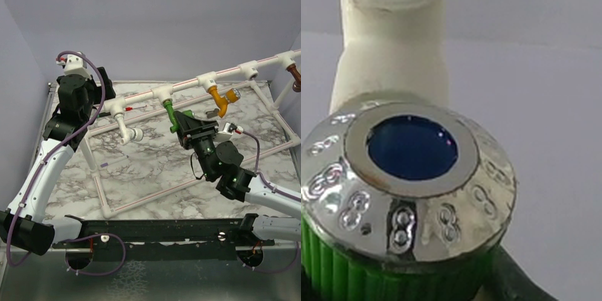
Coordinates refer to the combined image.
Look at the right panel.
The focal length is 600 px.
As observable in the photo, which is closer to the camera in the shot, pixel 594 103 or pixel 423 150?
pixel 423 150

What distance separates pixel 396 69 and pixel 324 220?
9.8 centimetres

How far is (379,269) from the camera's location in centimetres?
8.9

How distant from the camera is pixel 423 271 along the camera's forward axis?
90 millimetres

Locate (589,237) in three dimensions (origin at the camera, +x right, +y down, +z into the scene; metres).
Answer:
(0.179, 0.114, 0.785)

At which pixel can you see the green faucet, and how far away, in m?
(392,277), 0.090 m

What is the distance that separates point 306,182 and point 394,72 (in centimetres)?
9.0

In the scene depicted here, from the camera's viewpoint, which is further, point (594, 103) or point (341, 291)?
point (594, 103)

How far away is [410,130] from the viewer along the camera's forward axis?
101 mm

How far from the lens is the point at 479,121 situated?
0.86 metres

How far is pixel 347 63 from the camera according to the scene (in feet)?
0.61

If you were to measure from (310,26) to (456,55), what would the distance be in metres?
0.22

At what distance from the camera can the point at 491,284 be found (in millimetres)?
109

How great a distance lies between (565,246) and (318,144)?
713mm

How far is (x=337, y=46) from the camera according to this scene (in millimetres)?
908

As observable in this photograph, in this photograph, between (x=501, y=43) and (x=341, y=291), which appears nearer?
(x=341, y=291)

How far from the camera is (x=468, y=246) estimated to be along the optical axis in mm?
91

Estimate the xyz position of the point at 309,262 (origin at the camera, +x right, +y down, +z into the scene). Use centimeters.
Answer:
(-2.4, 1.9, 10.1)
